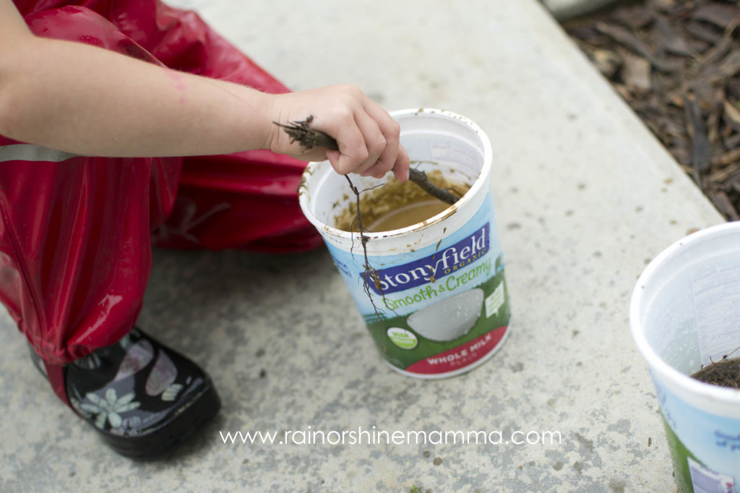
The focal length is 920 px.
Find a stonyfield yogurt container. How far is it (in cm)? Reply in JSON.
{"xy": [426, 255], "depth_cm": 51.9}
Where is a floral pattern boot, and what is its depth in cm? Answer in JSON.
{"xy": [140, 395], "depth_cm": 59.2}
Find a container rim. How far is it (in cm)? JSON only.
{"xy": [428, 220], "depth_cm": 50.4}
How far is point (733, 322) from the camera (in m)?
0.50
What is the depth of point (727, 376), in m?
0.49
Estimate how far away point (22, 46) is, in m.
0.46
